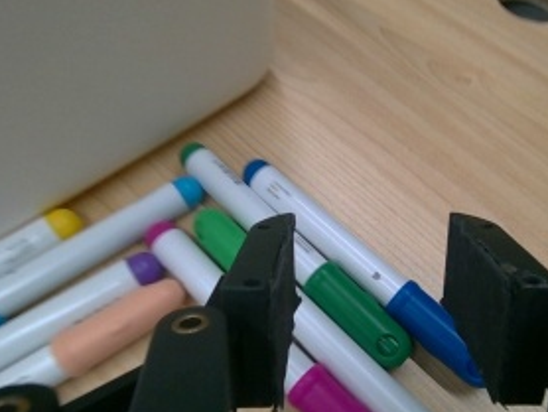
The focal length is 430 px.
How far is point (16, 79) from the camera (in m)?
0.135
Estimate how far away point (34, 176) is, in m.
0.165
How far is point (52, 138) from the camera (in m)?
0.159
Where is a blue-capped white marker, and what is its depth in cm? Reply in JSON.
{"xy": [412, 306], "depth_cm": 16.1}
